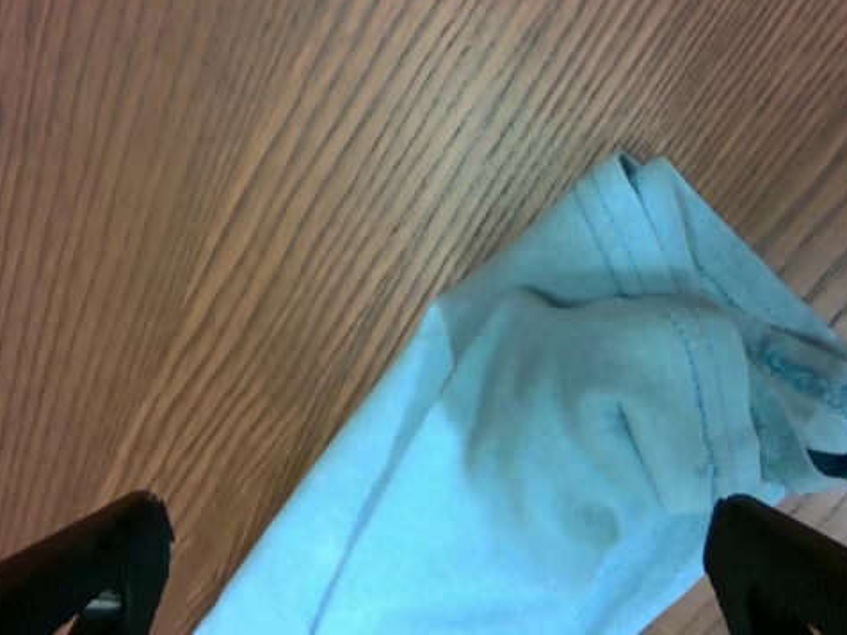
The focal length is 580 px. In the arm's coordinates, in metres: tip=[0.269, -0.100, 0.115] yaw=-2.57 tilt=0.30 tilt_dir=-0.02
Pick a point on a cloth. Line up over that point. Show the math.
Cloth: at (623, 385)
Spot straight below the gripper: (510, 357)
Gap right in the image ≈ 0.034 m
Gap up in the image ≈ -0.001 m
Image right, in the arm's axes = (cos(yaw), sin(yaw)) = (cos(-2.57), sin(-2.57)) = (-0.841, -0.541)
Image up, in the arm's axes = (-sin(yaw), cos(yaw)) = (0.541, -0.841)
Move = gap right × image right + gap up × image up = 0.034 × (-0.841, -0.541) + (-0.001) × (0.541, -0.841) = (-0.029, -0.018) m
Target = tip + move = (0.269, -0.100) + (-0.029, -0.018) = (0.240, -0.118) m
Length of the move = √((-0.029)² + (-0.018)²) = 0.034 m
Lined up to begin with (within 0.02 m)? 0.034 ≥ 0.02, so no
